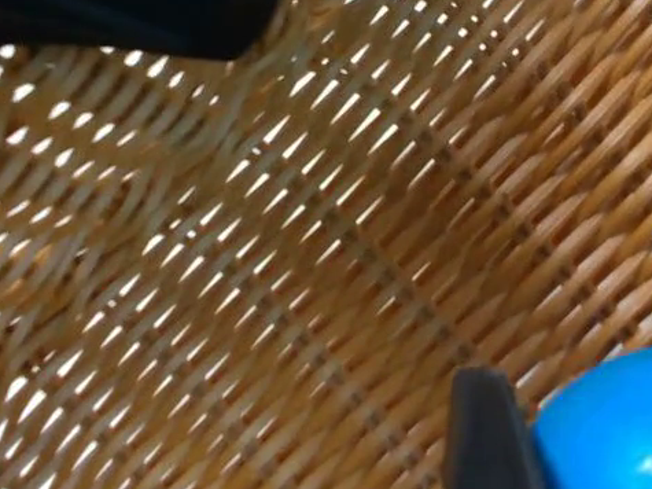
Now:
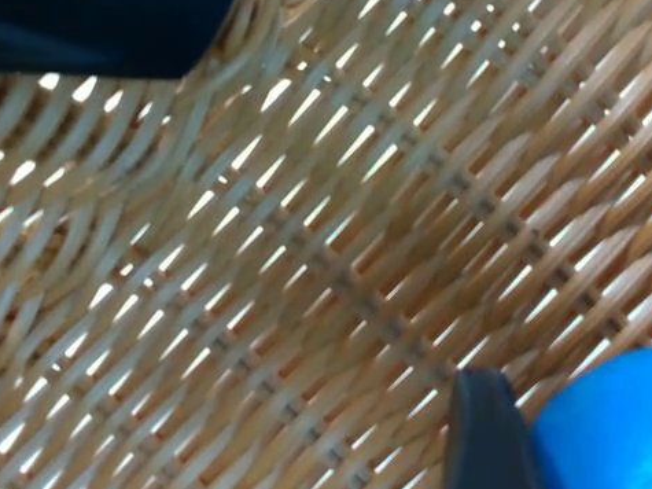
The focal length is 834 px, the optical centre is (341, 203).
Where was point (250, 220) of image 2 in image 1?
[276, 184]
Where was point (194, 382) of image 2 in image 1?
[225, 318]
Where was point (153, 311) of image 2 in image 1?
[194, 257]
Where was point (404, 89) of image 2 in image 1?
[404, 81]
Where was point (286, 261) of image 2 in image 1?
[304, 218]
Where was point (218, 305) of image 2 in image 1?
[248, 253]
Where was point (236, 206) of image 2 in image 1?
[266, 173]
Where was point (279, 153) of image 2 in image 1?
[302, 130]
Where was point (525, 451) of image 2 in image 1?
on the gripper
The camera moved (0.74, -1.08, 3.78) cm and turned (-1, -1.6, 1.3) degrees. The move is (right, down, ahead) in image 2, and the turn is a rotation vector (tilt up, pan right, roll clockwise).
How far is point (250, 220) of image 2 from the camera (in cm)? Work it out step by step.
Match in image 1: (276, 184)
Lens distortion: small
With the camera's turn undone = (276, 184) rotated by (1, 1.6, -1.3) degrees = (299, 171)
Disparity in x = 299 − 250 = 49 px
Pixels from centre = 299 − 341 = -42 px
Depth = (focal length × move right − pixels from centre × move ahead) / disparity = (834 × 0.74 − (-42) × 3.78) / 49 = (617.16 − (-158.76)) / 49 = 775.92 / 49 = 15.8 cm
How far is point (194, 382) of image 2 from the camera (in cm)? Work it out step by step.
Match in image 1: (225, 318)
Lens distortion: small
With the camera's turn undone = (225, 318) rotated by (1, 1.6, -1.3) degrees = (251, 305)
Disparity in y = 305 − 382 = -77 px
Pixels from centre = 305 − 203 = 102 px
Depth = (focal length × move down − pixels from centre × move ahead) / disparity = (834 × (-1.08) − 102 × 3.78) / (-77) = (-900.72 − 385.56) / (-77) = -1286.28 / (-77) = 16.7 cm
